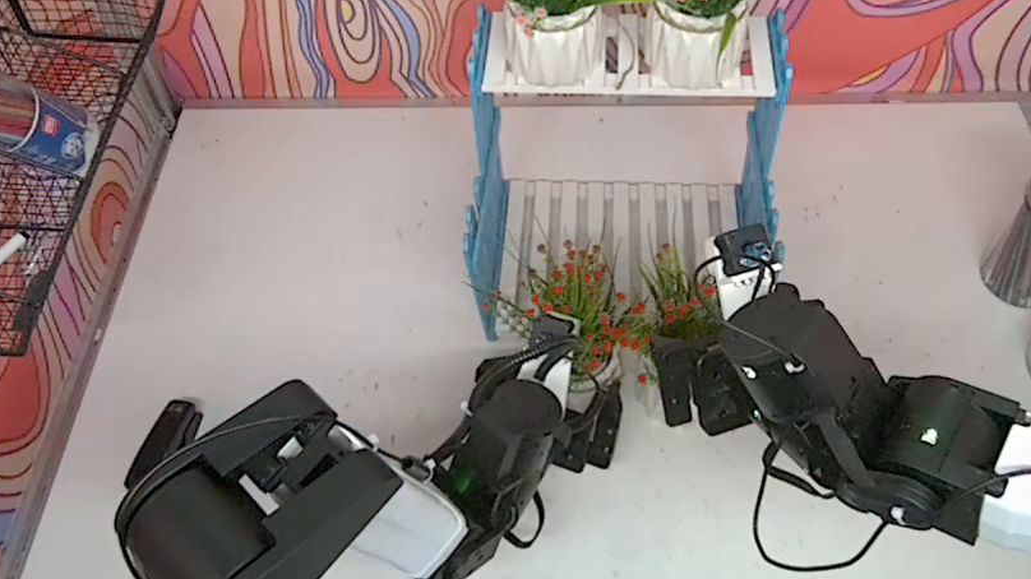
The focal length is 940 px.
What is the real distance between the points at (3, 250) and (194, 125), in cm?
50.6
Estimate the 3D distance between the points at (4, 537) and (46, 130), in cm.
43.8
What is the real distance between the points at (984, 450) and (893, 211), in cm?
62.3
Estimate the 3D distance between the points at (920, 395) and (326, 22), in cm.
86.2
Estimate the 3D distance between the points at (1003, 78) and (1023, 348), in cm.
42.6
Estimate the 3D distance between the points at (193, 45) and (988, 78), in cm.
104.5
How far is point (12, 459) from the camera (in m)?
0.94
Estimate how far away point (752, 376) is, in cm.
55.2
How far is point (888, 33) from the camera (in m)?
1.19
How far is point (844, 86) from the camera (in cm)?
126.1
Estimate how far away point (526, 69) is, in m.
0.85
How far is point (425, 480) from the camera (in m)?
0.67
